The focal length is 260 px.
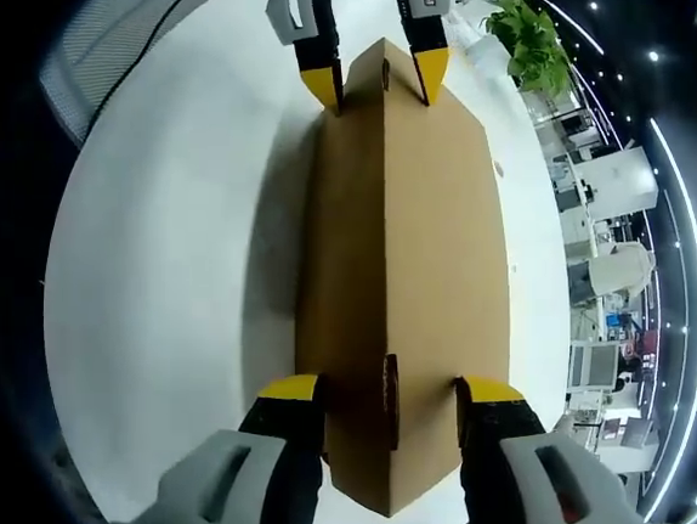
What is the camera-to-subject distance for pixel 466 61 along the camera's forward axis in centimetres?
51.5

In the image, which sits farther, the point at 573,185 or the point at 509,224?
the point at 573,185

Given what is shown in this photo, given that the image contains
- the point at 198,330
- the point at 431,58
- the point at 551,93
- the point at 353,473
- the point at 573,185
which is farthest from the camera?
the point at 573,185

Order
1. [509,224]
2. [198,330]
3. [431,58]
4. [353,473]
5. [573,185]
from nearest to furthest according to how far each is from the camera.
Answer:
[353,473] → [431,58] → [198,330] → [509,224] → [573,185]

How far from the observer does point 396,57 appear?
0.14 metres

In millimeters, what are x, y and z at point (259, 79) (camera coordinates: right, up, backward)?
(-93, 174, -191)

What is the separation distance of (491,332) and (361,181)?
4.54 inches

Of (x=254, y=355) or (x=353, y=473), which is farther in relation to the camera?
(x=254, y=355)

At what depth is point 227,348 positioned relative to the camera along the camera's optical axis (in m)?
0.15

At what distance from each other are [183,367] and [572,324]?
3145 millimetres

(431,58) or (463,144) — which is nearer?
(431,58)

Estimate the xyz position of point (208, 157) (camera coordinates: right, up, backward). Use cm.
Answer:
(-11.0, 7.8, -16.3)

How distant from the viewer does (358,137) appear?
0.13m

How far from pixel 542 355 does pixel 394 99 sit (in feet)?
1.98

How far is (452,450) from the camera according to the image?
0.10m

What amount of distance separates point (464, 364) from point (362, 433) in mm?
62

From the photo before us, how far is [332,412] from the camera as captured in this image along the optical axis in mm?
104

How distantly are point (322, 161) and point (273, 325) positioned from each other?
11.7 centimetres

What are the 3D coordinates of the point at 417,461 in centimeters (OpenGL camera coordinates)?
(2.6, -8.6, -8.2)

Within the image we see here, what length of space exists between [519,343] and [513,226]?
22.2 cm

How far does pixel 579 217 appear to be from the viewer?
80.42 inches

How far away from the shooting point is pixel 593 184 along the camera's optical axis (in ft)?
10.63

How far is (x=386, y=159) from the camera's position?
105 mm
